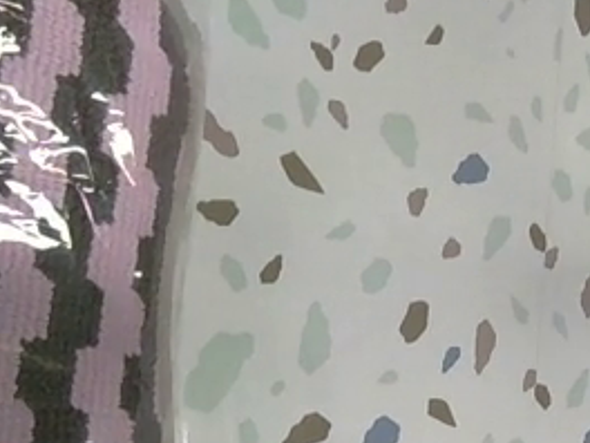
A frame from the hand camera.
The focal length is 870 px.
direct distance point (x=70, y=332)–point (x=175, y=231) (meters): 0.035
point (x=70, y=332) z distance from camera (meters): 0.173
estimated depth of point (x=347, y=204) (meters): 0.285
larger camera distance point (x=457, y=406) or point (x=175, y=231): point (x=457, y=406)
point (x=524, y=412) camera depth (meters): 0.342
